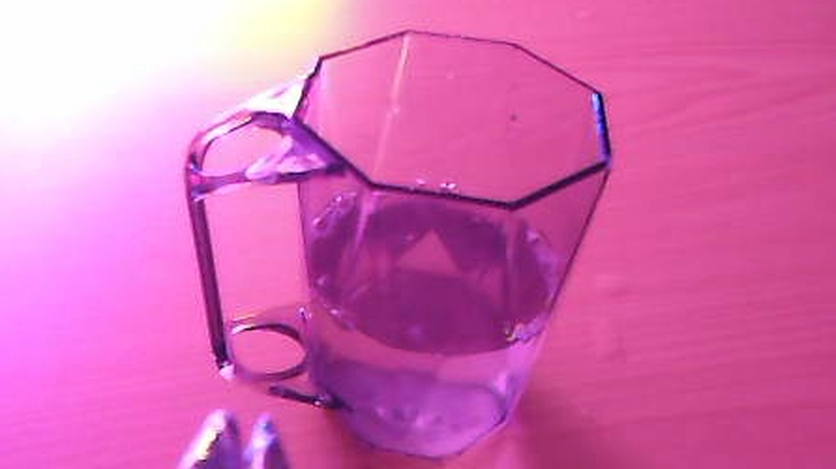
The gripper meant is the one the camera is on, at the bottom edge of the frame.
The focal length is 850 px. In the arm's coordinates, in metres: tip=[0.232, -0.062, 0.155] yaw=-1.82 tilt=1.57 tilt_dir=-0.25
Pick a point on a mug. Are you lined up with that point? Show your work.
Mug: pixel (454, 222)
Going straight down, the gripper lands: below the image
Gap right in the image ≈ 0.037 m
Gap up in the image ≈ 0.087 m
Image right, in the arm's axes = (cos(yaw), sin(yaw)) = (cos(-1.82), sin(-1.82)) = (-0.247, -0.969)
Image up, in the arm's axes = (-sin(yaw), cos(yaw)) = (0.969, -0.247)
Move = gap right × image right + gap up × image up = 0.037 × (-0.247, -0.969) + 0.087 × (0.969, -0.247) = (0.075, -0.057) m
Target = tip + move = (0.232, -0.062) + (0.075, -0.057) = (0.307, -0.119) m
Length of the move = √(0.075² + (-0.057)²) = 0.094 m
Lined up (within 0.02 m)? 0.094 ≥ 0.02, so no
